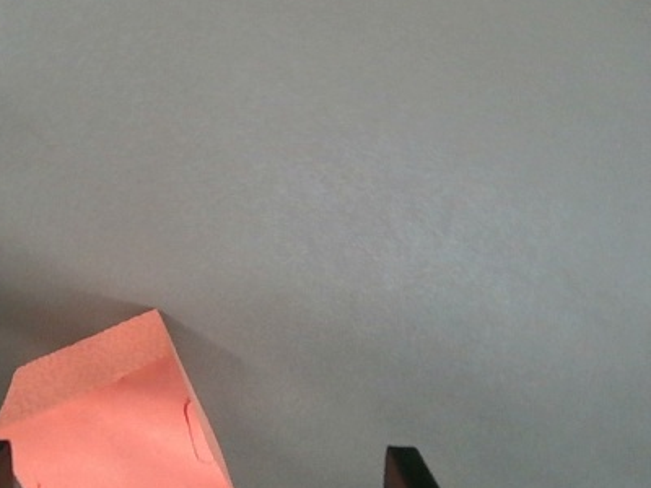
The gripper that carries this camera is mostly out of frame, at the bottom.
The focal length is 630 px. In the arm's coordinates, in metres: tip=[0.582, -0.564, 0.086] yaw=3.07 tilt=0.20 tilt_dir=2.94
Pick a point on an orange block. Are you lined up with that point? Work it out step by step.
Orange block: pixel (121, 456)
Where the gripper would land: (185, 431)
Offset right in the image ≈ -0.020 m
Offset up in the image ≈ -0.005 m
Image right, in the arm's axes = (cos(yaw), sin(yaw)) = (cos(3.07), sin(3.07)) = (-0.997, 0.072)
Image up, in the arm's axes = (-sin(yaw), cos(yaw)) = (-0.072, -0.997)
Move = offset right × image right + offset up × image up = -0.020 × (-0.997, 0.072) + (-0.005) × (-0.072, -0.997) = (0.020, 0.004) m
Goal = tip + move = (0.582, -0.564) + (0.020, 0.004) = (0.602, -0.560) m
Length of the move = √(0.020² + 0.004²) = 0.02040 m
Lined up (within 0.02 m)? 0.02040 ≥ 0.02, so no
